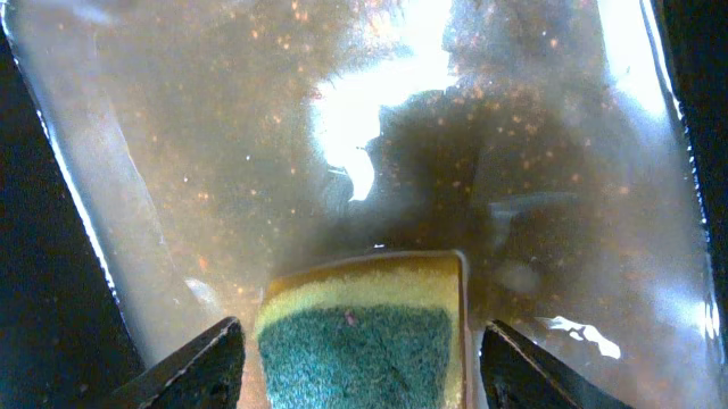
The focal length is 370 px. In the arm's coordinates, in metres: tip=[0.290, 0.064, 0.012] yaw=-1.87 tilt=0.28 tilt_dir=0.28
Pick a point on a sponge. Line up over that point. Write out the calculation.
Sponge: pixel (360, 328)
Where the gripper would land: (359, 338)
Error right in the image: about 0.000 m
Error up in the image: about 0.002 m
Image right, in the arm's axes = (cos(yaw), sin(yaw)) = (cos(-1.87), sin(-1.87)) = (-0.295, -0.956)
Image up, in the arm's axes = (-sin(yaw), cos(yaw)) = (0.956, -0.295)
Move = error right * image right + error up * image up = 0.000 * (-0.295, -0.956) + 0.002 * (0.956, -0.295) = (0.002, -0.001) m
New position = tip + move = (0.290, 0.064) + (0.002, -0.001) = (0.292, 0.063) m
Length of the move = sqrt(0.002^2 + (-0.001)^2) = 0.002 m
Lined up before moving (within 0.02 m)? 0.002 < 0.02, so yes
